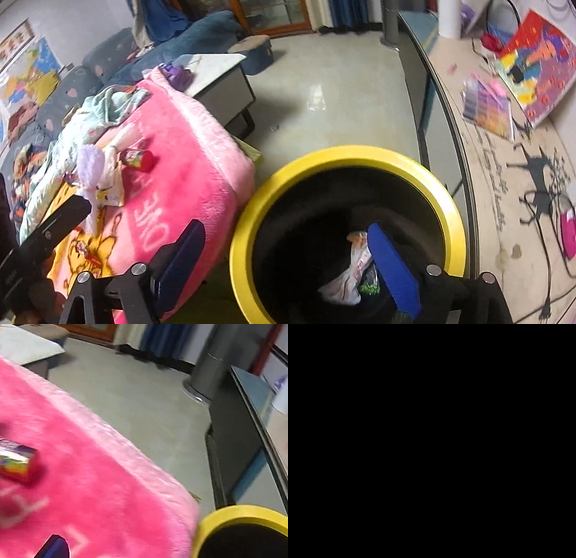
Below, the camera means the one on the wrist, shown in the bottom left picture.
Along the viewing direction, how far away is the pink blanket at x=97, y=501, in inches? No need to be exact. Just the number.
10

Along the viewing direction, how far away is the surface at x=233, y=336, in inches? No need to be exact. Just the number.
64

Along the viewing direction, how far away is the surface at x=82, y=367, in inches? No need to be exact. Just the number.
70

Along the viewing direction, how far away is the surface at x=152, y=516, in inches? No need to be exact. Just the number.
10

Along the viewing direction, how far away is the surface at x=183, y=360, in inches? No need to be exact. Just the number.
86

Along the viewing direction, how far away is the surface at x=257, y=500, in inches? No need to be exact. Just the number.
30

